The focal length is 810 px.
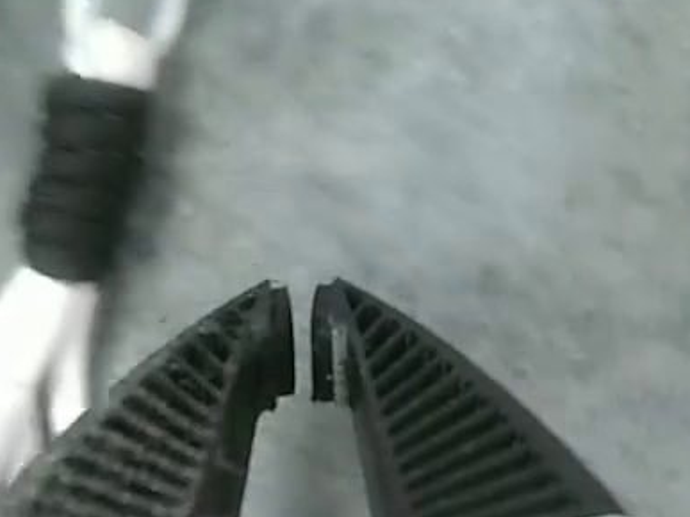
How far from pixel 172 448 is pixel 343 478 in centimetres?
4.9

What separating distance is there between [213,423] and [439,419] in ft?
0.092

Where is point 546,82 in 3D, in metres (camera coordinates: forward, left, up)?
(0.150, -0.038, 0.033)

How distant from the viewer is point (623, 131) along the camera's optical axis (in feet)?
0.497

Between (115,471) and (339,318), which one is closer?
(115,471)

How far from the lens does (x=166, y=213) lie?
13.8cm

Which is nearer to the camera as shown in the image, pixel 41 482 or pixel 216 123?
pixel 41 482

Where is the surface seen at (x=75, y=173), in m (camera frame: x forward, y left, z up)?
(0.132, 0.044, 0.014)

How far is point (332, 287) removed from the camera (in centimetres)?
13.3

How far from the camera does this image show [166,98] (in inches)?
5.50

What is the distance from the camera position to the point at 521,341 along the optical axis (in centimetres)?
14.6

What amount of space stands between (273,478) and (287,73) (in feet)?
0.229

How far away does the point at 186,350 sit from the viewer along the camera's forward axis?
0.116 m

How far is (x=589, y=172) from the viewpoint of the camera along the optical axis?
0.492 ft

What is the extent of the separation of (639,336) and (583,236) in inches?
0.81

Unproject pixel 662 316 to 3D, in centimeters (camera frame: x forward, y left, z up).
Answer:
(15.0, -5.8, -1.1)

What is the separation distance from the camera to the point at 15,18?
0.137 metres

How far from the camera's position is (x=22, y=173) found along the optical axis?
136 millimetres

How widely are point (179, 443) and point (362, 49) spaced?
7.9 centimetres

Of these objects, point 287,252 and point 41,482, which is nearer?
point 41,482

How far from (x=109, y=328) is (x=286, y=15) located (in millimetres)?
63
